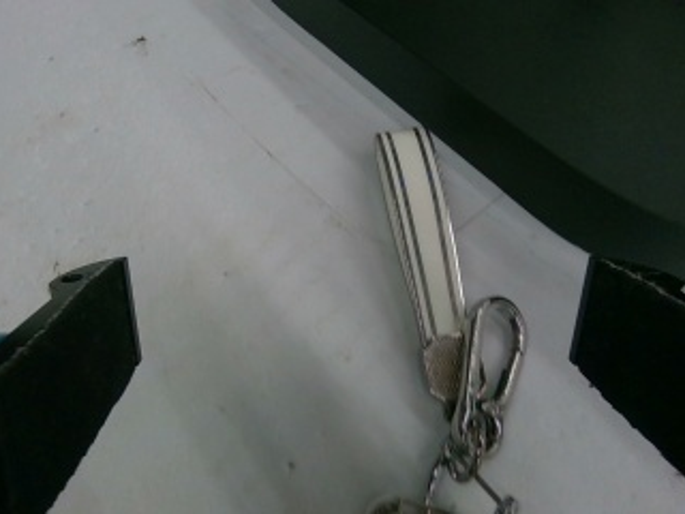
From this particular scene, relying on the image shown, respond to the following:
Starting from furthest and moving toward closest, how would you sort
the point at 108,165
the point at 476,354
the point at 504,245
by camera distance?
the point at 108,165, the point at 504,245, the point at 476,354

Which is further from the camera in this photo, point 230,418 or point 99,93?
point 99,93

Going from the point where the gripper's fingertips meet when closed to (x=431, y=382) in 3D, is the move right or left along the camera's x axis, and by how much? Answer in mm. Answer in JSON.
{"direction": "right", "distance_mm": 26}

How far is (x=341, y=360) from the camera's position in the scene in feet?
0.48

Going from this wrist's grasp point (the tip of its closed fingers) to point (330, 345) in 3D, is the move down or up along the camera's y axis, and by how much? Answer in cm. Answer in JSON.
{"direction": "down", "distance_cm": 2.2}

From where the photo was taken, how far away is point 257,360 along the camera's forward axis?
14.6 centimetres

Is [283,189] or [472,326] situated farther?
[283,189]

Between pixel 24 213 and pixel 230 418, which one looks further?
pixel 24 213

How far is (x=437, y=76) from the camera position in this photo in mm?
155

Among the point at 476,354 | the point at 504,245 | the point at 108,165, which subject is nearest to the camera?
the point at 476,354

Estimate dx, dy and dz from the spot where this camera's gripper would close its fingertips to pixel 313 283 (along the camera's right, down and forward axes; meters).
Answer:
(-0.009, 0.003, 0.043)

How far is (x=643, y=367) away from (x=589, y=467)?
0.07m

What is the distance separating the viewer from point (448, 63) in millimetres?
190

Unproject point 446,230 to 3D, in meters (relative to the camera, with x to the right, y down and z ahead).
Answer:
(0.033, -0.009, 0.153)

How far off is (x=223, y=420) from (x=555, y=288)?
0.365 ft

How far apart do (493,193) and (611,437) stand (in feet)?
0.27

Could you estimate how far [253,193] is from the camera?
0.17 metres

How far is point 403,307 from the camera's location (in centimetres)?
15.1

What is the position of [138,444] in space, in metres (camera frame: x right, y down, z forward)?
(-0.062, 0.057, 0.137)

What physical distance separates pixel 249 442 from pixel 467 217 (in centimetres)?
10.2

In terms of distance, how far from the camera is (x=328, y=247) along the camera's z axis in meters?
0.16

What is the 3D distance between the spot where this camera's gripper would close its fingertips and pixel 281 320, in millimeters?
45

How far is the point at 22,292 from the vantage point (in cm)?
15.9

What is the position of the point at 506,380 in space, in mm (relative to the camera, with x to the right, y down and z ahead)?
(48, 36, 141)

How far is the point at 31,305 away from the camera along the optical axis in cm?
15.7

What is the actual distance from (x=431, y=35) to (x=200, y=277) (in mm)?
137

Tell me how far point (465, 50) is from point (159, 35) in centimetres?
13.7
